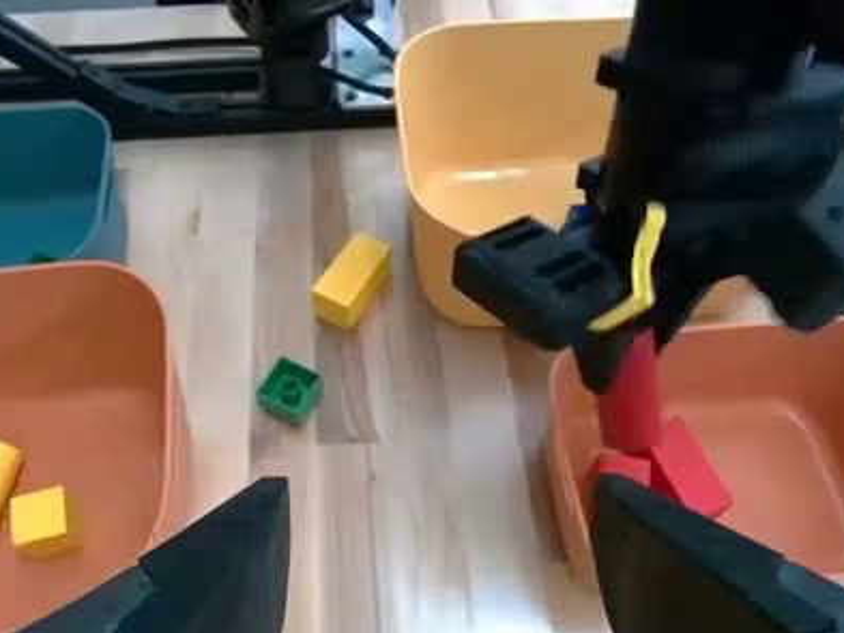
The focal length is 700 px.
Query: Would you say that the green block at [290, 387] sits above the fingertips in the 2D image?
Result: Yes
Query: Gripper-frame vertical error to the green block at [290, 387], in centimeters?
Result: Down 10.1 cm
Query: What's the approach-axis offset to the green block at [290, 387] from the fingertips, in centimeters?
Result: 32.6 cm
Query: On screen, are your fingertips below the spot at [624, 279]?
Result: Yes
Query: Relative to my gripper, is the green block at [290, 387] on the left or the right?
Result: Left
